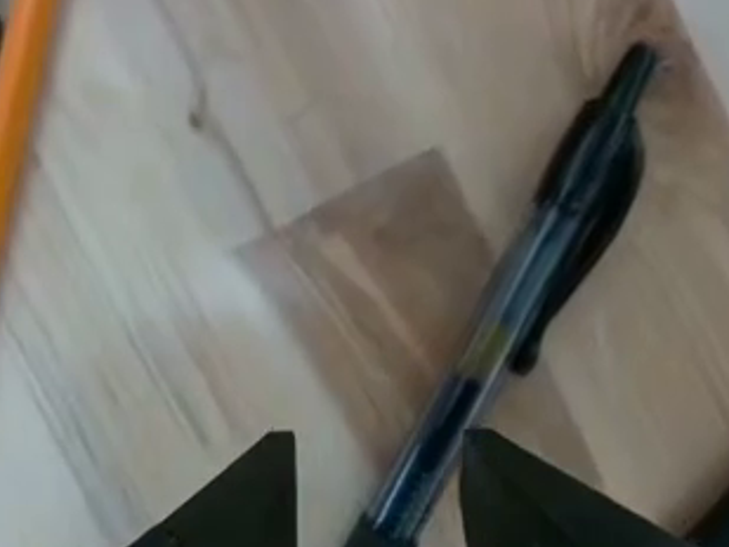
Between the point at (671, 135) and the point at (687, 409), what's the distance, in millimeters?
I get 45 mm.
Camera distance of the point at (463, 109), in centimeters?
Around 13.2 cm.
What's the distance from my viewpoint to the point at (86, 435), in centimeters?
13.8 cm from the camera.
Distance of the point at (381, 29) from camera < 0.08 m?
No
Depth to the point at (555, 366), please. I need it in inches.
I'd say 5.2 in.
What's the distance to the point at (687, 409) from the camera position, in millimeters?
130 mm, roughly.
